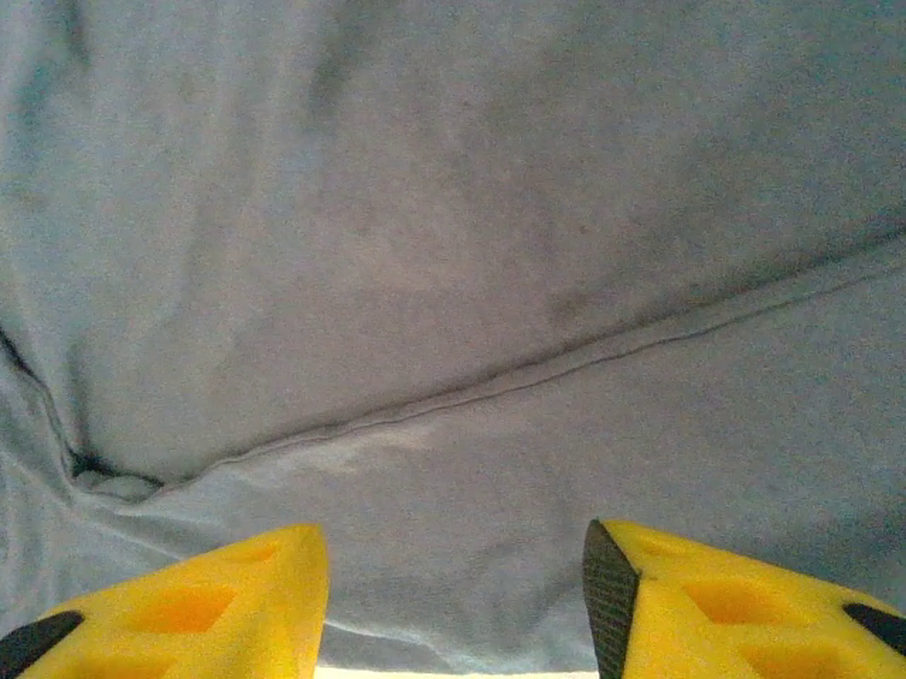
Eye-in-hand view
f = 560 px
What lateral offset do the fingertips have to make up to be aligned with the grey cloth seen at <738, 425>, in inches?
Best guess: 3.0 in to the right.

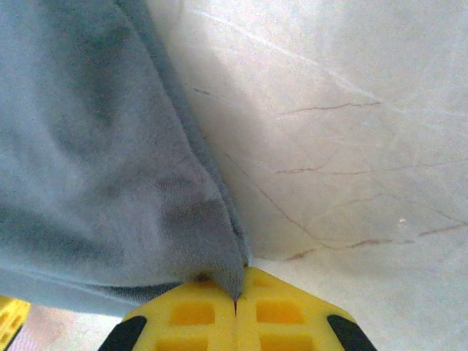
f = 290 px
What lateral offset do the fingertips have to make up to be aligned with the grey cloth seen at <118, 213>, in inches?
Best guess: 1.6 in to the left.

